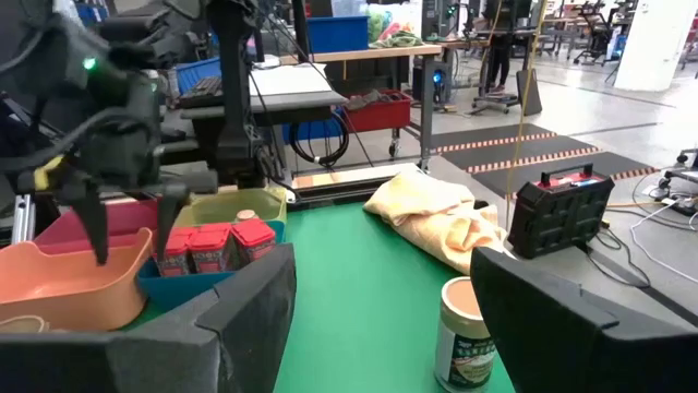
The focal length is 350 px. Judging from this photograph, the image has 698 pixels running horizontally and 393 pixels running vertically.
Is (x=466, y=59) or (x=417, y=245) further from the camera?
(x=466, y=59)

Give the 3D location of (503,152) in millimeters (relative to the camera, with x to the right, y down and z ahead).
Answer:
(1416, -434, 3318)

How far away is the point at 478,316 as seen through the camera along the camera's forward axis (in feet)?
1.026

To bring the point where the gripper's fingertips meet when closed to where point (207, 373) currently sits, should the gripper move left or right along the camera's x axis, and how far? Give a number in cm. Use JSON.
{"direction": "left", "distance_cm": 3.3}

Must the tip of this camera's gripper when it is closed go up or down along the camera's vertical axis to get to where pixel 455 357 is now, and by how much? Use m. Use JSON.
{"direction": "down", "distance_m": 0.134}

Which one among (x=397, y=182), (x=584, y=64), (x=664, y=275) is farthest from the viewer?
(x=584, y=64)

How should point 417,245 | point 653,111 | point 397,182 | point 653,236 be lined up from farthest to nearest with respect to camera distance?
point 653,111 > point 653,236 > point 397,182 > point 417,245

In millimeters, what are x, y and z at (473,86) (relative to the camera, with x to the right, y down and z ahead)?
(1843, -1705, 5370)

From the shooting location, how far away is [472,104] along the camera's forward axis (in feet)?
15.716

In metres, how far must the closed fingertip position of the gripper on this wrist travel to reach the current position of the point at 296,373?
0.343

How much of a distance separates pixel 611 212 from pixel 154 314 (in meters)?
2.709

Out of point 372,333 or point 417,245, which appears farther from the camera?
point 417,245

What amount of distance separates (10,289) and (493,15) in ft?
15.765

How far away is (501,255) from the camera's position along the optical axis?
0.095 metres

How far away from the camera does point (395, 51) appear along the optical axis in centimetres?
233.3

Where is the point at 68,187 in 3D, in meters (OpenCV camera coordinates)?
(-0.287, -0.011, 0.350)

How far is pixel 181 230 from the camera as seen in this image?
1.691 ft

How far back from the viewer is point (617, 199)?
2.476 metres

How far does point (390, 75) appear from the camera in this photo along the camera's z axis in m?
3.087

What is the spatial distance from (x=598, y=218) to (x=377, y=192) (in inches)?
71.64

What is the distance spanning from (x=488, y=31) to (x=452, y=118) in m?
1.105

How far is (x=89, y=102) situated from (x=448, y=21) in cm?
472.3

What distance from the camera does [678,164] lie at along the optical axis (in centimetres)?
286.6

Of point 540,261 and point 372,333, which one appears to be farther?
point 540,261

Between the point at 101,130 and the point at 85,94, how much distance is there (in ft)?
0.116

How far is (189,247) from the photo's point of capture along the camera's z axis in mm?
479

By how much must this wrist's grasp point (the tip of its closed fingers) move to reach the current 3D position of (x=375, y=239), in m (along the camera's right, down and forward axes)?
(0.029, 0.055, 0.519)
